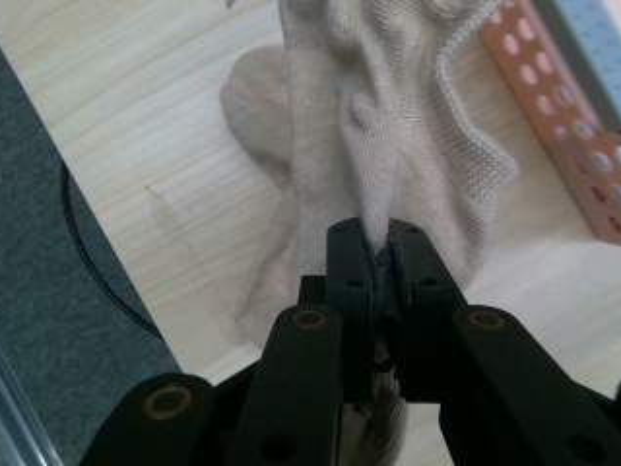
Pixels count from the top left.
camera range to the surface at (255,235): 21.0 centimeters.
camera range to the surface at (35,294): 89.3 centimeters.
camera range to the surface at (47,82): 21.4 centimeters.
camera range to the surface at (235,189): 20.9 centimeters.
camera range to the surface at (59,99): 21.4 centimeters.
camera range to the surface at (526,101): 18.8 centimeters.
